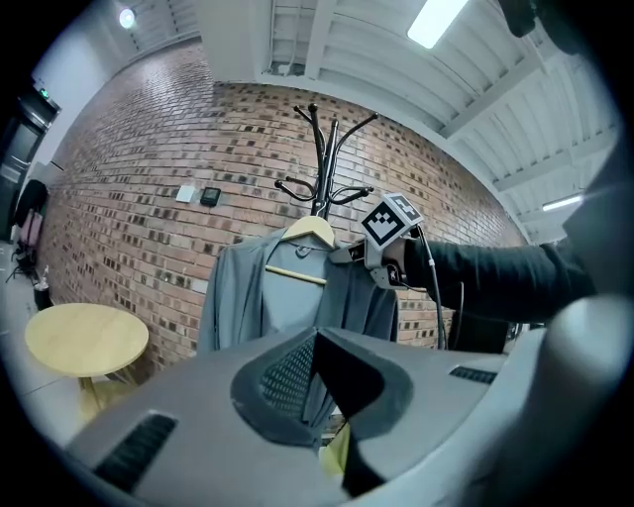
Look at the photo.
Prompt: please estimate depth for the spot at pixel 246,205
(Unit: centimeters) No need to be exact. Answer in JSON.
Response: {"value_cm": 70}

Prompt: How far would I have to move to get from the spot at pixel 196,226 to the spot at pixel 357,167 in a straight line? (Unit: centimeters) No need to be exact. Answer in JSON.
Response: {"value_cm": 102}

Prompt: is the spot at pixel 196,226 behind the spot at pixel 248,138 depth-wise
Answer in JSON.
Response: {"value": false}

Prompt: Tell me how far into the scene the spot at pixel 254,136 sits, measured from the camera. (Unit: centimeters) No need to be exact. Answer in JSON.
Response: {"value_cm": 79}

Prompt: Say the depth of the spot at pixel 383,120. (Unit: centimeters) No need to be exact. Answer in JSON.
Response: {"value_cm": 110}

